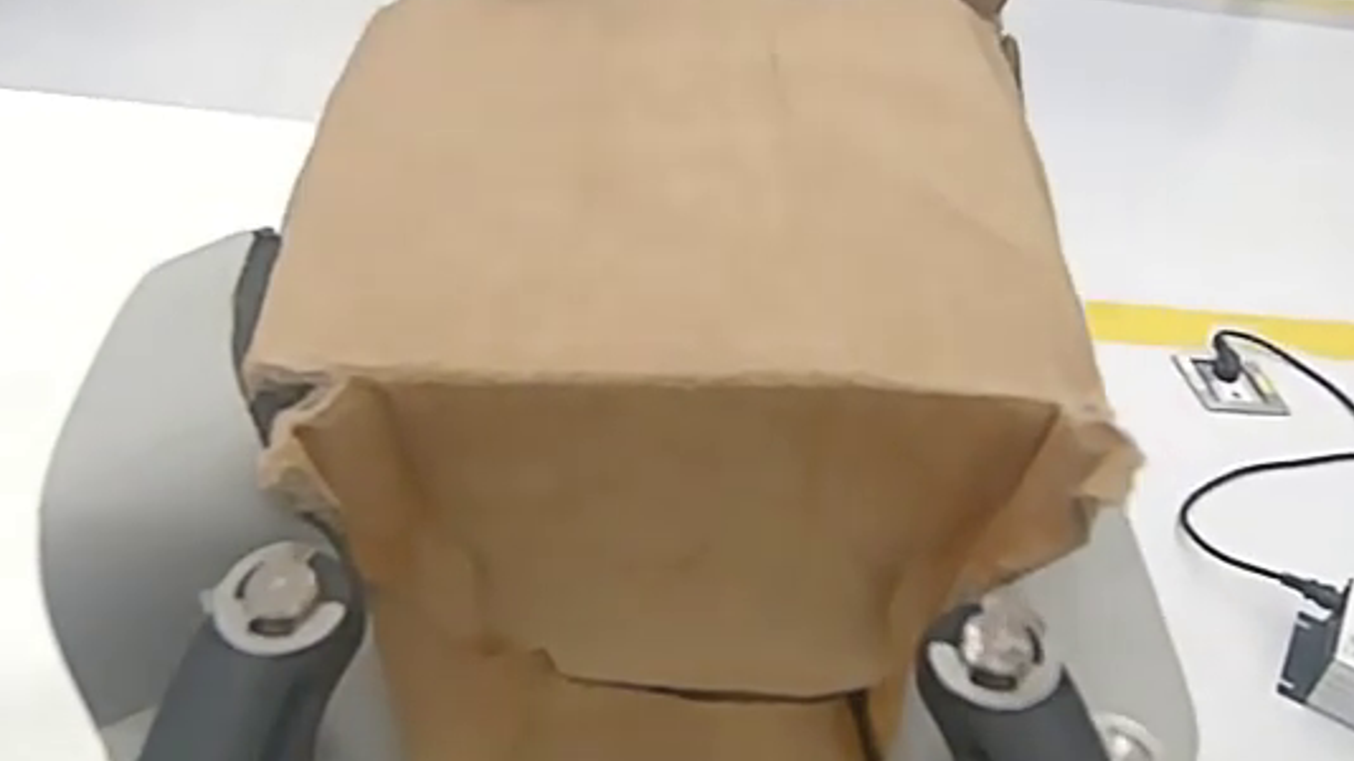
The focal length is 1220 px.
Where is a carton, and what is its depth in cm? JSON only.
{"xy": [670, 348], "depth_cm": 9.6}
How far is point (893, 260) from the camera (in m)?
0.103
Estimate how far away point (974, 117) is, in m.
0.116
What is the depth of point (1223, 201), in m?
2.058
